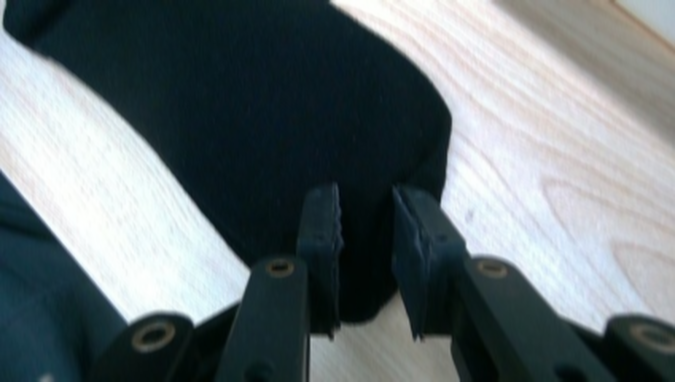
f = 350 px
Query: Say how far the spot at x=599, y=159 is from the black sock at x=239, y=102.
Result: roughly 117 millimetres
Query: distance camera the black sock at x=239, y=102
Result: roughly 106 millimetres
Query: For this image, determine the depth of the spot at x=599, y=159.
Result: roughly 112 millimetres
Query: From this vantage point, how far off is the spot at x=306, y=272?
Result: roughly 67 millimetres
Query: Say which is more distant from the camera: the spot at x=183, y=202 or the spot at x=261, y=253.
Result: the spot at x=183, y=202
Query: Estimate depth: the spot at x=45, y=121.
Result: roughly 135 millimetres
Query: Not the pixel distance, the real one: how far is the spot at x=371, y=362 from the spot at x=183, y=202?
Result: roughly 84 millimetres
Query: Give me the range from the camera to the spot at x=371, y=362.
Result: roughly 112 millimetres
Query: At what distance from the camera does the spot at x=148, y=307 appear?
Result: roughly 122 millimetres
